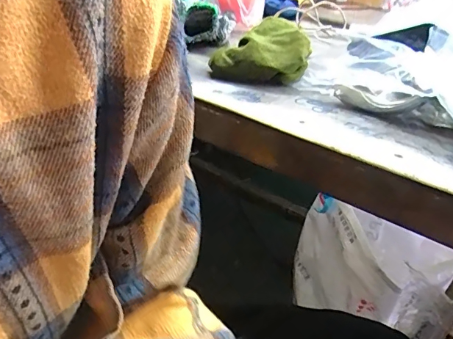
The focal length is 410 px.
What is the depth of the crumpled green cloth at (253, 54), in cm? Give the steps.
Edge pixels: (214, 51), (310, 54)
Physical size ≈ 12.6 cm
Size in the image = √((310 - 214)² + (54 - 51)²) = 96 px
Depth = focal length × physical size / size in the image = 410 × 12.6 / 96 = 53.8 cm
